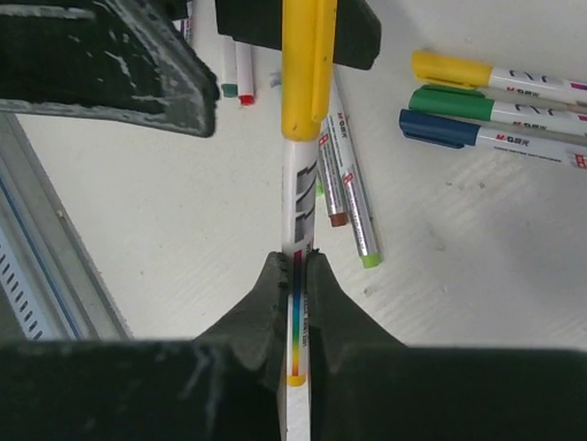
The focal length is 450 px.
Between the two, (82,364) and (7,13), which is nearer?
(82,364)

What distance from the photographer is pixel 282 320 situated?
0.092m

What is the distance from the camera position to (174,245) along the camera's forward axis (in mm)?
330

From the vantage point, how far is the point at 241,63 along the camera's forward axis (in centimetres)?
28.6

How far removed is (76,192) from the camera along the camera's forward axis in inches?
14.82

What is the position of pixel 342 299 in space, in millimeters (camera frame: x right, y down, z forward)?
(11, 18, 103)

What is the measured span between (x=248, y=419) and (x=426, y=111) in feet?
0.699

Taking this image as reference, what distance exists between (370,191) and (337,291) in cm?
15.8

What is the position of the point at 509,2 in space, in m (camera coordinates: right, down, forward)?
(0.109, -0.110, 0.219)

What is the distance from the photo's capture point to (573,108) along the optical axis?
0.207m

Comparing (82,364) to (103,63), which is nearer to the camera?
(82,364)

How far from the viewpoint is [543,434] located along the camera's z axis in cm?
3.1

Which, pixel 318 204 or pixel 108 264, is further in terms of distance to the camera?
pixel 108 264

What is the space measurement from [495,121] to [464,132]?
0.64 inches

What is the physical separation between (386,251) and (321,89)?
15.9 centimetres

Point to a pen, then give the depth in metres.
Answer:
(299, 202), 0.131 metres

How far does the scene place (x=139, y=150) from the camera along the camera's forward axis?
34.1 cm

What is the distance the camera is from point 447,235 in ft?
0.788
